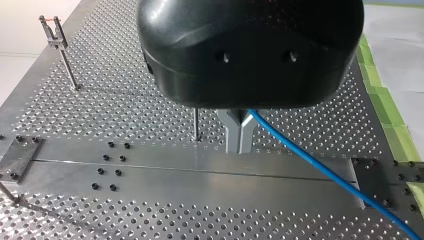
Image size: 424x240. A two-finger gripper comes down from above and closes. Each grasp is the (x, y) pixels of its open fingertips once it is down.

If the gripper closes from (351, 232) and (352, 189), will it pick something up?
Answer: Yes

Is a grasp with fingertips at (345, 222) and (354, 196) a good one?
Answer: Yes

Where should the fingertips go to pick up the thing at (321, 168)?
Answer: [[351, 224], [354, 196]]

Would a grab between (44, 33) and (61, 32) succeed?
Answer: No

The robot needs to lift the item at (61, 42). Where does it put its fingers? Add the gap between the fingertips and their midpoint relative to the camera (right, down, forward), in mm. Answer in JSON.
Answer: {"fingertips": [[33, 29], [75, 33]], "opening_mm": 83, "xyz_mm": [-305, -185, 577]}

